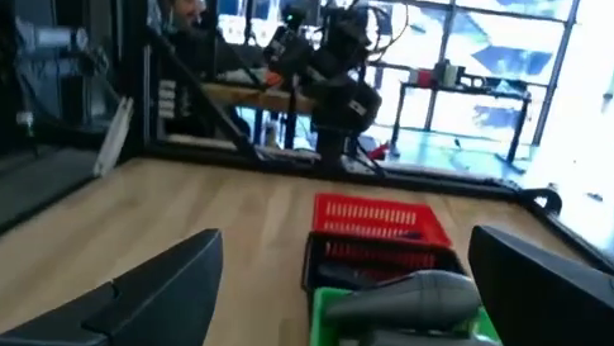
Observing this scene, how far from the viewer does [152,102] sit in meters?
0.78

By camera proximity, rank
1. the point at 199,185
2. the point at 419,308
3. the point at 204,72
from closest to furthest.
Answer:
1. the point at 419,308
2. the point at 199,185
3. the point at 204,72

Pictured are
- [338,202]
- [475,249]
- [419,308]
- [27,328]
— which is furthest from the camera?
[338,202]

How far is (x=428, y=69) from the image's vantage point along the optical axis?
3938 mm

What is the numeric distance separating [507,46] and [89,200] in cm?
395.8

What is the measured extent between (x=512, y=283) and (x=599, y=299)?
0.02m

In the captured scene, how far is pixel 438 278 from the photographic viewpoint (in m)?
0.29

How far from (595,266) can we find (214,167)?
0.62 meters

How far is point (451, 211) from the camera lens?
0.69 meters

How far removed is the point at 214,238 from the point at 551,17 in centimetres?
430.5

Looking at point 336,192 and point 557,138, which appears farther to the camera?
point 557,138

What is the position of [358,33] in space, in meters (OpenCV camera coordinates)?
(0.078, -0.207, 0.616)

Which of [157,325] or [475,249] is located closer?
[157,325]

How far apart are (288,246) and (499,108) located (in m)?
3.82

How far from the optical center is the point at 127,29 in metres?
0.72

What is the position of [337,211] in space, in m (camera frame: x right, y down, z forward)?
(0.040, 0.050, 0.544)

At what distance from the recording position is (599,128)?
11.728 ft

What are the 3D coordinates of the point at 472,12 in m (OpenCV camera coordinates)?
(1.512, -1.462, 3.734)

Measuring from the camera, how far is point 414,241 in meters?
0.43

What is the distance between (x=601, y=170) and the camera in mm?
3593

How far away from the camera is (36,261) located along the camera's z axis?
0.42m

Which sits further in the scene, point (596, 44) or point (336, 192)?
point (596, 44)

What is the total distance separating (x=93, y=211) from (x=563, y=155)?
412.8 centimetres
